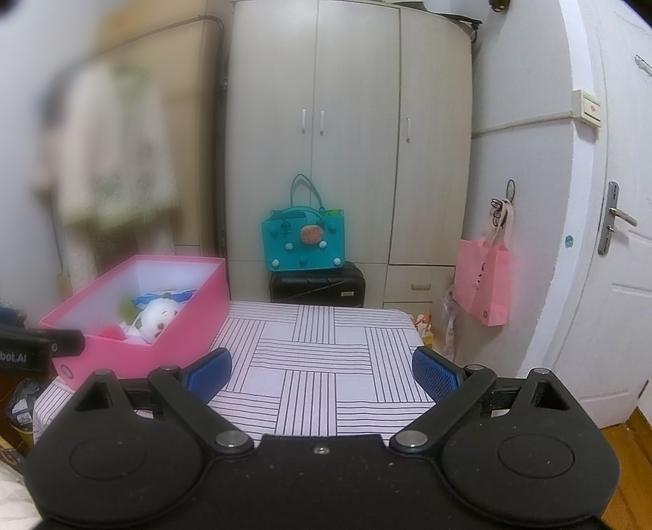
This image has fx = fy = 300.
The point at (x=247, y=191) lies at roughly 117.5 centimeters from the camera.
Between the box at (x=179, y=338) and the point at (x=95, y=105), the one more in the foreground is the box at (x=179, y=338).
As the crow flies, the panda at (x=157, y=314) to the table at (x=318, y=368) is 24.7 centimeters.
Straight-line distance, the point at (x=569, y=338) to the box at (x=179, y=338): 105.6 centimeters.
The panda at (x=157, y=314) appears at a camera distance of 38.7 centimeters.
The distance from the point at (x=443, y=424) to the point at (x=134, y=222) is 127.2 centimeters.
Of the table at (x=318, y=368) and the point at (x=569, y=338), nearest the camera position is the table at (x=318, y=368).
